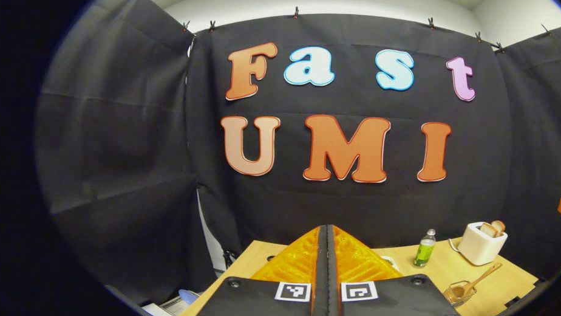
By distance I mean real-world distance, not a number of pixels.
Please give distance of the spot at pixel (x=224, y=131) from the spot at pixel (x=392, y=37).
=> That's roughly 39.9in.
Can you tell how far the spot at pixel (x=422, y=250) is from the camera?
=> Estimated at 19.7in.
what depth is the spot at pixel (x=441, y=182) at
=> About 26.3in from the camera.
